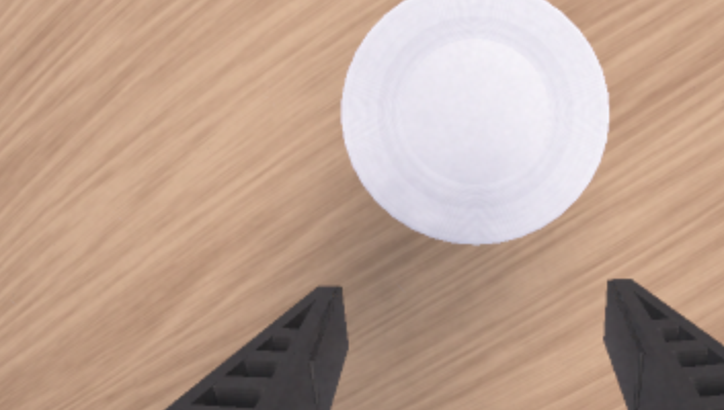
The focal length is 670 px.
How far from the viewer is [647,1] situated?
0.420 m

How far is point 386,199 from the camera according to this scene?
47.8 cm

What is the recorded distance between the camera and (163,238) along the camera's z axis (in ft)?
1.795

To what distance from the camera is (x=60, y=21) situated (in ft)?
1.664

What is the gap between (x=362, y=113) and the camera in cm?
46.7

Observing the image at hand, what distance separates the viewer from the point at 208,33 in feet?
1.597

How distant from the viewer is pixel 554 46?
0.430 metres
